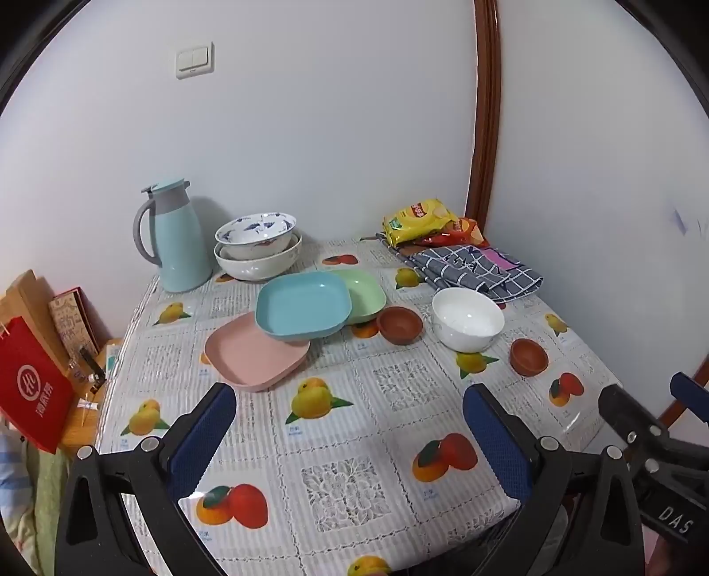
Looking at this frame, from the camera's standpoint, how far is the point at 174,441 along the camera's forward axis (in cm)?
6.4

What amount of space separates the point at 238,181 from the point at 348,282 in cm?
36.5

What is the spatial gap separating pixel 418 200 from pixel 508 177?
0.974 ft

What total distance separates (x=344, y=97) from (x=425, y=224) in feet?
1.263

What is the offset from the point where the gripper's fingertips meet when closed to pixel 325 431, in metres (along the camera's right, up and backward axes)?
(-0.028, -0.110, -0.166)

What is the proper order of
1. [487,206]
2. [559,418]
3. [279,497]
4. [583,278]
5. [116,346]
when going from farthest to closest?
[487,206], [116,346], [583,278], [559,418], [279,497]

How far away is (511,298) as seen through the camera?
19.78 inches

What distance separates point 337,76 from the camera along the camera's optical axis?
18.95 inches

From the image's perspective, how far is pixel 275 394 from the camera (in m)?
0.338

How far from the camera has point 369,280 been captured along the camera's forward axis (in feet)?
1.712

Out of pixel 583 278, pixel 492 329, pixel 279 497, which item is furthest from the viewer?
pixel 583 278

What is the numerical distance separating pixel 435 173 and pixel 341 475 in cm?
78.8

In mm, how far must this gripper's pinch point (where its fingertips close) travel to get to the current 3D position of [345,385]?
233

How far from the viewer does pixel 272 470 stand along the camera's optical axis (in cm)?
25.3

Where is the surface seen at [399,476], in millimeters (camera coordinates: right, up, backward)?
(53, -182, -252)

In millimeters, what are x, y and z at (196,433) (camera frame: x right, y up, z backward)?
(-50, -41, -72)

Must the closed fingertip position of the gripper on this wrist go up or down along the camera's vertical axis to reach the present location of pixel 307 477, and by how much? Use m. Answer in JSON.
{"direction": "down", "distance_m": 0.146}

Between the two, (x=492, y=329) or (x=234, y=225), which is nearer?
(x=492, y=329)

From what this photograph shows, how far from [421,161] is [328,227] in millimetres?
333

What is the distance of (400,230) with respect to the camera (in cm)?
63.6

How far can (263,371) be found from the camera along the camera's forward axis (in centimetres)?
36.2

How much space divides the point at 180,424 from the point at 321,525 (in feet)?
0.735

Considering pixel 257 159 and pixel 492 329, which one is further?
pixel 257 159

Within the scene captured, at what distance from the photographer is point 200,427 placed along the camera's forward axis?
0.076 m

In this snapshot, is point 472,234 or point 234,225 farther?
point 472,234

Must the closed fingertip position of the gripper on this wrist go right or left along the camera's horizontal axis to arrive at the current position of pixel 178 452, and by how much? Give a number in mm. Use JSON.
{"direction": "left", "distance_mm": 50}

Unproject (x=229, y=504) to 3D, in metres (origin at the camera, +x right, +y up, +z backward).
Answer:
(-0.127, -0.207, -0.212)
